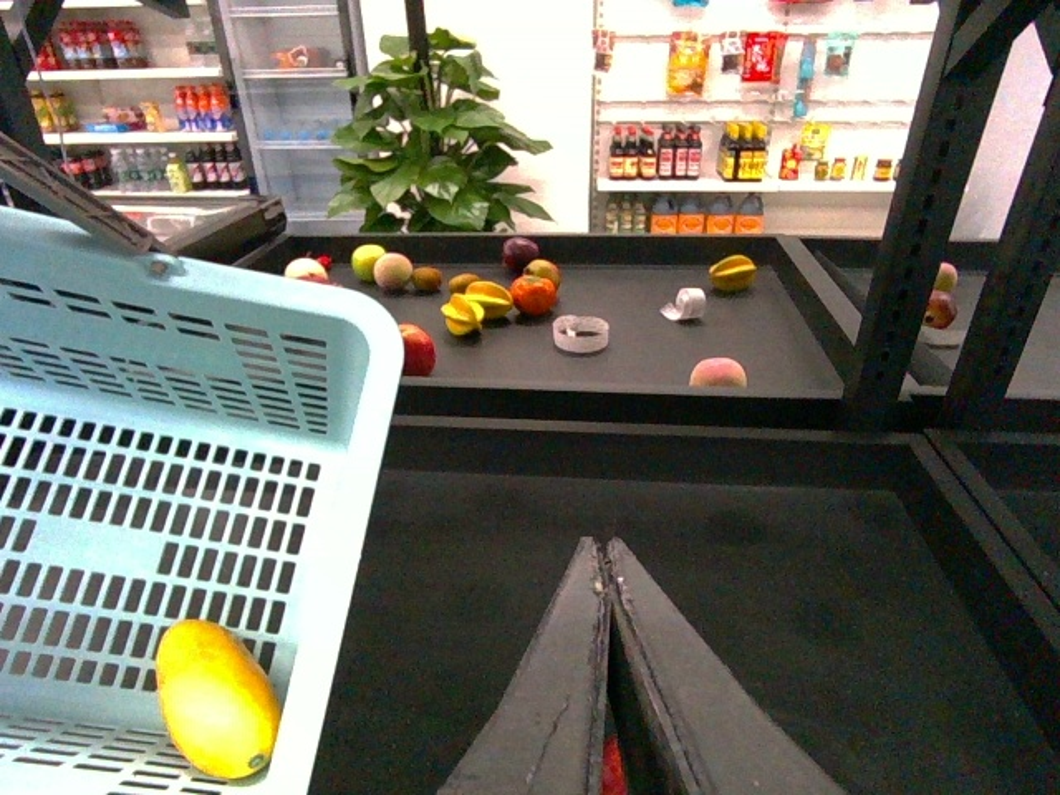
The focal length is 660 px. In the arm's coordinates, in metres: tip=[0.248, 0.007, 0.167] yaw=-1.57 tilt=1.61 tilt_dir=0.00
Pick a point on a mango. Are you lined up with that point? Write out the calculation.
Mango: pixel (217, 696)
Going straight down, the gripper lands: below the picture
Gap right in the picture ≈ -0.190 m
Gap up in the picture ≈ 0.169 m
Picture right, in the arm's axes = (cos(yaw), sin(yaw)) = (cos(-1.57), sin(-1.57)) = (0.001, -1.000)
Picture up, in the arm's axes = (-sin(yaw), cos(yaw)) = (1.000, 0.001)
Move = gap right × picture right + gap up × picture up = -0.190 × (0.001, -1.000) + 0.169 × (1.000, 0.001) = (0.169, 0.190) m
New position = tip + move = (0.248, 0.007) + (0.169, 0.190) = (0.417, 0.197) m
Length of the move = √(0.169² + 0.190²) = 0.254 m
Lined up (within 0.02 m)? 0.254 ≥ 0.02, so no
